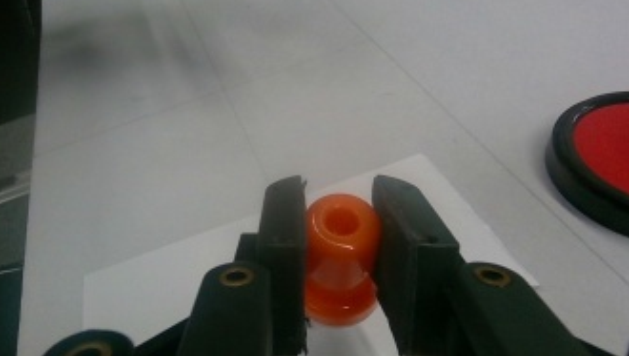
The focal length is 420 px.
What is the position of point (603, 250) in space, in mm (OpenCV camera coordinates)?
(100, 25, 146)

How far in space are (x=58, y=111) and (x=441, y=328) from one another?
9.78 inches

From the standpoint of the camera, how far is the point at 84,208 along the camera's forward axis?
18.5 centimetres

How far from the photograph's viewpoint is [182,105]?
0.228 metres

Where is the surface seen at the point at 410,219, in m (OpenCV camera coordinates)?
(0.017, 0.008, 0.075)

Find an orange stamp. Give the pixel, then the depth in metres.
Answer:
(340, 256), 0.080 metres

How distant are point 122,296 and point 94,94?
5.70 inches

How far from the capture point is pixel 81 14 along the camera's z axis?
31.7cm

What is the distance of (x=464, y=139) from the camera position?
0.616 feet

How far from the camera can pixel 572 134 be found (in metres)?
0.166

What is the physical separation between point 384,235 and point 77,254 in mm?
144

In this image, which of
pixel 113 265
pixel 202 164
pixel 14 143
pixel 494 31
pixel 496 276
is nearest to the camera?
pixel 496 276

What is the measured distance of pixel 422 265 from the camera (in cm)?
6.7

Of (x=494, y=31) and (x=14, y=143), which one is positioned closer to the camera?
(x=494, y=31)

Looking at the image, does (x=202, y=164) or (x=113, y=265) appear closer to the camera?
(x=113, y=265)

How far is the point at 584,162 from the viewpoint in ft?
0.510

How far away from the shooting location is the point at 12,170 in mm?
1266

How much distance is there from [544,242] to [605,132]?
5.4 centimetres
